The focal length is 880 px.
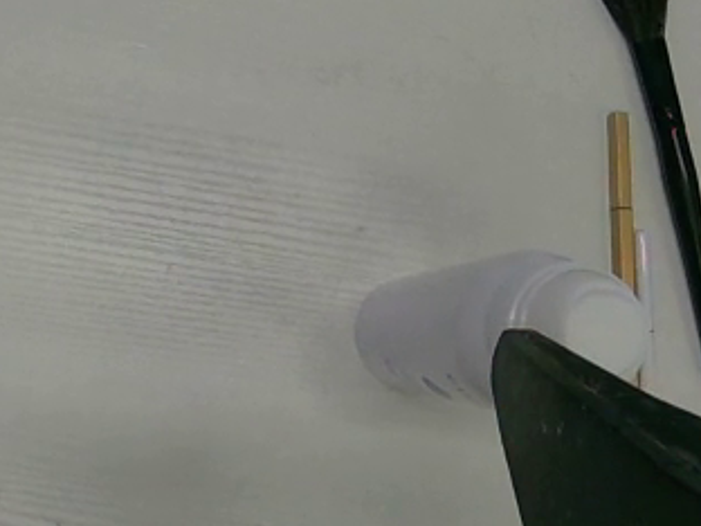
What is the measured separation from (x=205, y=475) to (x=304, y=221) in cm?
10.1

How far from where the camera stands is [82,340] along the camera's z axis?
0.313m

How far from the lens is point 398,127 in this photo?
34.8 centimetres

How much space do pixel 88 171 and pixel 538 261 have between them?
18.1 centimetres

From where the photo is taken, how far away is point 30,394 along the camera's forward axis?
30.7 cm

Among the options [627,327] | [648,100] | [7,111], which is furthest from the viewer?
[648,100]

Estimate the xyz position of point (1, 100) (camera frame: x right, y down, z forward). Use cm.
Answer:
(-13.0, -6.1, 31.5)

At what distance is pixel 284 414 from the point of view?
32.7 cm

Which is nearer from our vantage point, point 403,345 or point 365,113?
point 403,345

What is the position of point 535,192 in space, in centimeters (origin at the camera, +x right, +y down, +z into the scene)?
(7.3, -2.8, 35.7)

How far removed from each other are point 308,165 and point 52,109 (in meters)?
0.099

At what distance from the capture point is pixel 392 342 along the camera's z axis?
29.2cm

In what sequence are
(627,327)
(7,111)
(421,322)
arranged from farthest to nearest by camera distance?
(7,111), (421,322), (627,327)

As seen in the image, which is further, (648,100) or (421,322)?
(648,100)

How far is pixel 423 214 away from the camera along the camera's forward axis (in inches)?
13.64

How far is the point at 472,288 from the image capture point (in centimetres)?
22.6

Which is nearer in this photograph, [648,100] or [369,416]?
[369,416]

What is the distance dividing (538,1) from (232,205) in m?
0.153

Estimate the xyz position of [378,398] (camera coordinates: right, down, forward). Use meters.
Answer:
(0.010, 0.051, 0.335)

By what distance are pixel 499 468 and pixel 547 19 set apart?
0.595ft

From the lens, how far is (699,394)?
364mm

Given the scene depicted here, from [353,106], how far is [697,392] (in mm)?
178

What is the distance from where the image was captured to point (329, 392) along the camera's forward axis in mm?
331
